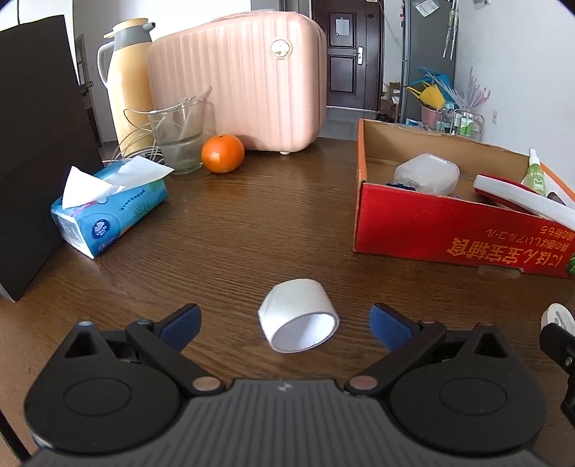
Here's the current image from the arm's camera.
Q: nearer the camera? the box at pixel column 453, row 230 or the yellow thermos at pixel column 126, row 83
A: Between the box at pixel column 453, row 230 and the yellow thermos at pixel column 126, row 83, the one more in the foreground is the box.
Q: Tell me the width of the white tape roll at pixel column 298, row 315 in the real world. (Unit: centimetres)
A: The real width of the white tape roll at pixel column 298, row 315 is roughly 4.2 centimetres.
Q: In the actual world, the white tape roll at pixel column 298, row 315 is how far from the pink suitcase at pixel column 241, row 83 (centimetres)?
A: The segment joining the white tape roll at pixel column 298, row 315 and the pink suitcase at pixel column 241, row 83 has a length of 35.4 centimetres.
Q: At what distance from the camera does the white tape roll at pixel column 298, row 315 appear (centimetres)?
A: The z-distance from the camera to the white tape roll at pixel column 298, row 315 is 13.8 centimetres.
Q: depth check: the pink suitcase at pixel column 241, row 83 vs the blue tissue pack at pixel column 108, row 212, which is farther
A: Of the pair the pink suitcase at pixel column 241, row 83 and the blue tissue pack at pixel column 108, row 212, the one farther out is the pink suitcase.
